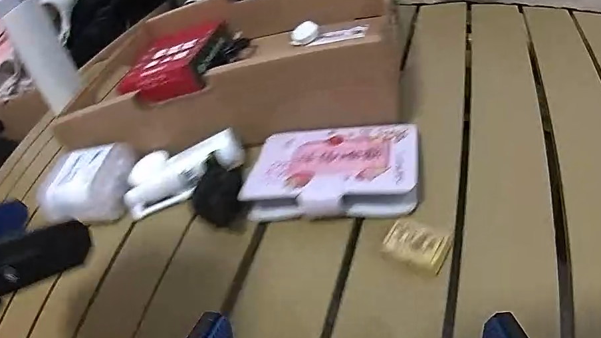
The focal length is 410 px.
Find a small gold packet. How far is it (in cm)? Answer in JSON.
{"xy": [418, 245], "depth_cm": 20.5}
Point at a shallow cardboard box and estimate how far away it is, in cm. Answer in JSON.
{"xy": [282, 88], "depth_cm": 25.6}
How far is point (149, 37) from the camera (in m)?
0.43
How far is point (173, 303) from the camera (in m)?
0.22
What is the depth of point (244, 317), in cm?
20.7
